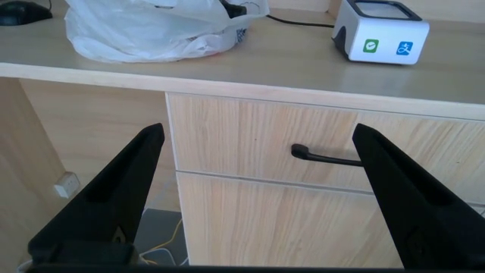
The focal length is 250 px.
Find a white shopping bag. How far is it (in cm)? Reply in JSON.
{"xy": [151, 29], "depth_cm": 27.9}
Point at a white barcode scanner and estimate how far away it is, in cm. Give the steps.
Pixel: (381, 39)
Endpoints: (334, 28), (428, 34)
Size in pixels = √((428 - 334)² + (34 - 28)²) = 94 px
True size ≈ 12.9 cm
Distance = focal length · true size / size in pixels = 250 · 12.9 / 94 = 34.3 cm
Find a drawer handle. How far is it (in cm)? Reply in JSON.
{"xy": [326, 157], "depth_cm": 32.2}
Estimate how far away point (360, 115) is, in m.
0.29
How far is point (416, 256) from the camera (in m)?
0.08
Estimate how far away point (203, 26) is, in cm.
30.0
